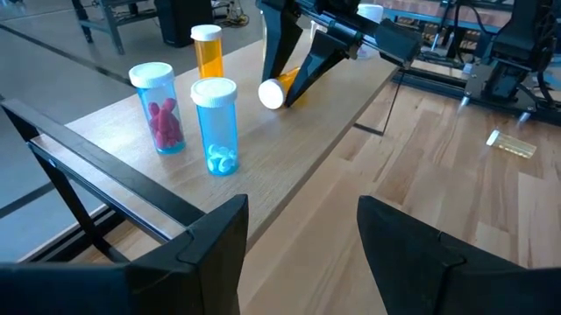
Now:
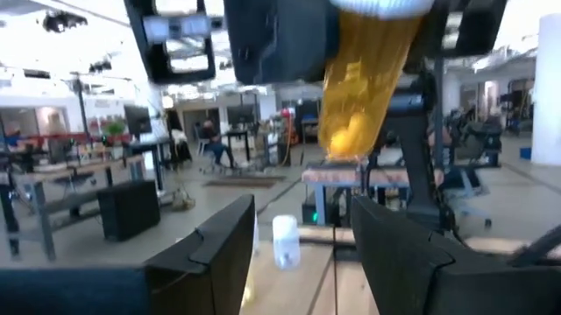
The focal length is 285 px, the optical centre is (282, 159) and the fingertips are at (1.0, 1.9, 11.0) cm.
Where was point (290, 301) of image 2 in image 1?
[356, 79]
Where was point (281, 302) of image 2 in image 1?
[348, 77]
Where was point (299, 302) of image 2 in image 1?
[364, 86]
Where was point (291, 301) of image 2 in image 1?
[357, 80]
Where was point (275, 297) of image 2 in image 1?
[347, 75]
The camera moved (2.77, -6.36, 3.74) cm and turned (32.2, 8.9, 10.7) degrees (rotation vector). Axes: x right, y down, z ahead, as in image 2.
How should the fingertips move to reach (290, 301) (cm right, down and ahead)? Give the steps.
Match in image 1: (356, 79)
Lens distortion: small
Without the rotation = (356, 79) rotated by (-32.2, -8.9, -10.7) degrees = (309, 235)
Disparity in y = 235 - 301 = -66 px
Pixels from centre = 235 - 159 = 76 px
Depth = (focal length * move down - pixels from centre * move ahead) / disparity = (285 * (-6.36) - 76 * 3.74) / (-66) = (-1812.6 - 284.24) / (-66) = -2096.84 / (-66) = 31.8 cm
Right of the camera = (x - centre x) * depth / focal length = (290 - 282) * 31.8 / 285 = 0.9 cm
Down from the camera = (y - centre y) * depth / focal length = (301 - 159) * 31.8 / 285 = 15.8 cm
Offset = (right, down, depth) - fingertips = (0.9, 15.8, 31.8) - (1.0, 1.9, 11.0) = (-0.1, 13.9, 20.8) cm
Would closing now pinch that exact spot? no
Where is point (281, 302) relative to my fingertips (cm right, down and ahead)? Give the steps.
Match in image 1: (348, 77)
Lens distortion: small
Without the rotation = (348, 77) rotated by (-32.2, -8.9, -10.7) degrees = (301, 234)
Disparity in y = 234 - 302 = -68 px
Pixels from centre = 234 - 159 = 75 px
Depth = (focal length * move down - pixels from centre * move ahead) / disparity = (285 * (-6.36) - 75 * 3.74) / (-68) = (-1812.6 - 280.5) / (-68) = -2093.1 / (-68) = 30.8 cm
Right of the camera = (x - centre x) * depth / focal length = (281 - 282) * 30.8 / 285 = -0.1 cm
Down from the camera = (y - centre y) * depth / focal length = (302 - 159) * 30.8 / 285 = 15.5 cm
Offset = (right, down, depth) - fingertips = (-0.1, 15.5, 30.8) - (1.0, 1.9, 11.0) = (-1.1, 13.6, 19.8) cm
Would closing now pinch that exact spot? no
